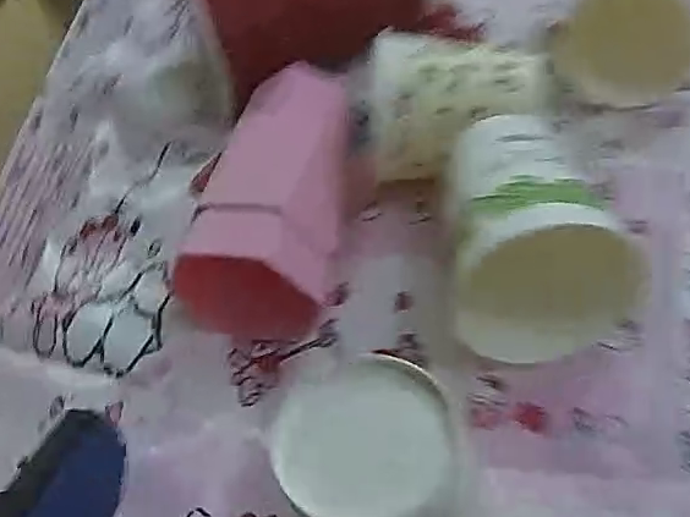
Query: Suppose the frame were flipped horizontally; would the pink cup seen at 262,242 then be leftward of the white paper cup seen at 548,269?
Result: No
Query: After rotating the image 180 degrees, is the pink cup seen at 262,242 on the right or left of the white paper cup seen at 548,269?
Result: Right
